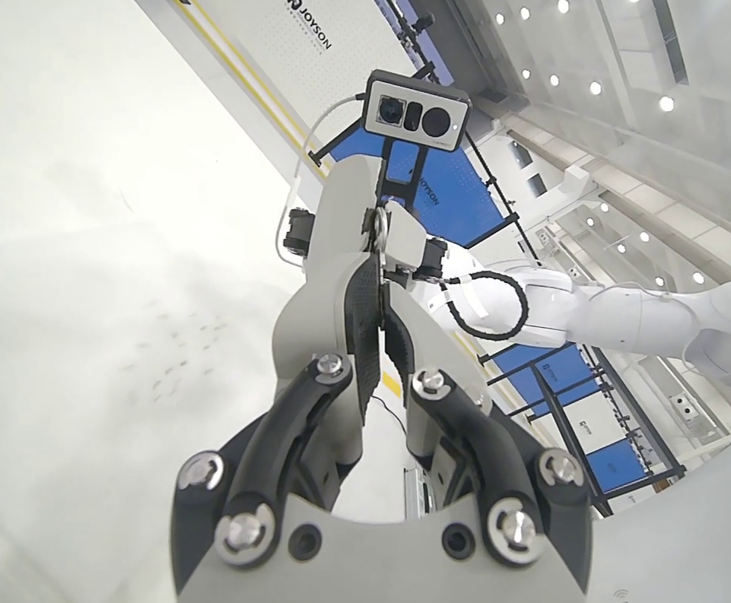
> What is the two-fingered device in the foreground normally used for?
It is used for grasping and holding objects.
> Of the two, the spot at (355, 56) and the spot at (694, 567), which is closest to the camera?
the spot at (694, 567)
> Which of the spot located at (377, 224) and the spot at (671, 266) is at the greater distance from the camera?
the spot at (671, 266)
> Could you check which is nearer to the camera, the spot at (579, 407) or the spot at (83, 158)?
the spot at (83, 158)
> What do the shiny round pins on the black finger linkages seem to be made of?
Metal
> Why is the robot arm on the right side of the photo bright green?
The robot arm on the right is not green; it is white.
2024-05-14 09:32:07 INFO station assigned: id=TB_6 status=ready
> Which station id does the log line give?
TB_6
